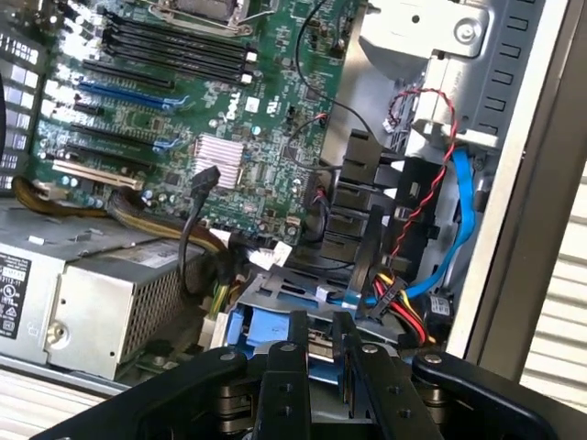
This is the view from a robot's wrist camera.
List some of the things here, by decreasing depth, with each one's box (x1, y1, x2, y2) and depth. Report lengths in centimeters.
1. black memory slot: [73, 102, 105, 116]; 35.5 cm
2. black memory slot: [70, 123, 153, 148]; 35.4 cm
3. black memory slot: [83, 60, 175, 90]; 35.3 cm
4. black memory slot: [105, 47, 242, 84]; 35.0 cm
5. green motherboard: [27, 0, 359, 244]; 35.0 cm
6. black memory slot: [65, 142, 153, 170]; 34.9 cm
7. black memory slot: [103, 34, 244, 74]; 34.9 cm
8. black memory slot: [105, 27, 246, 62]; 34.8 cm
9. black memory slot: [101, 8, 251, 52]; 34.6 cm
10. silver heatsink: [193, 134, 244, 190]; 34.5 cm
11. black cable connector: [191, 166, 221, 199]; 29.3 cm
12. blue cable: [406, 149, 476, 298]; 21.5 cm
13. metal power supply: [0, 202, 183, 379]; 21.4 cm
14. black cable connector: [369, 276, 407, 319]; 17.4 cm

